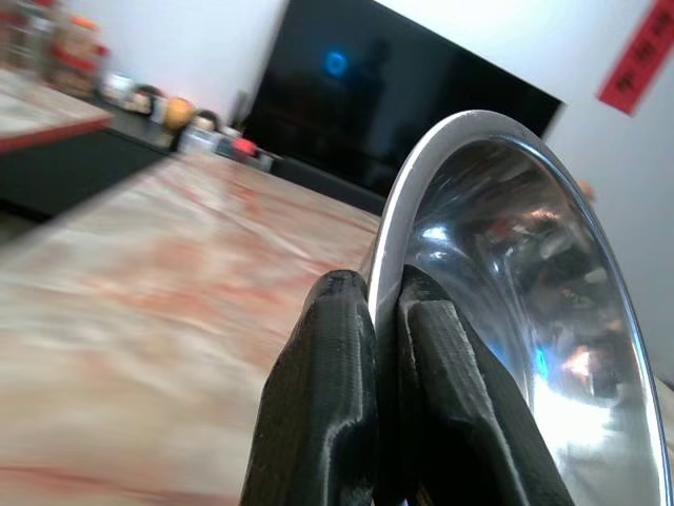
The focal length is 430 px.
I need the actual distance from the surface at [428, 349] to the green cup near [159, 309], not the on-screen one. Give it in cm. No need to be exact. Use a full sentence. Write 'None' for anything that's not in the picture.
None
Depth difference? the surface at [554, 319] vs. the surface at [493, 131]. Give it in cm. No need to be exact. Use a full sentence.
The front-to-back separation from the surface at [493, 131] back to the surface at [554, 319] is 6 cm.
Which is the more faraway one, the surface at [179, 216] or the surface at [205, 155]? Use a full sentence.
Depth comparison of the surface at [179, 216] and the surface at [205, 155]: the farther is the surface at [205, 155].
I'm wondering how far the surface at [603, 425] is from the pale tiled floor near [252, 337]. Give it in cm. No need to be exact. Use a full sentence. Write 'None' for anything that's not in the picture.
None
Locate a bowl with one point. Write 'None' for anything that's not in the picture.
[516, 315]
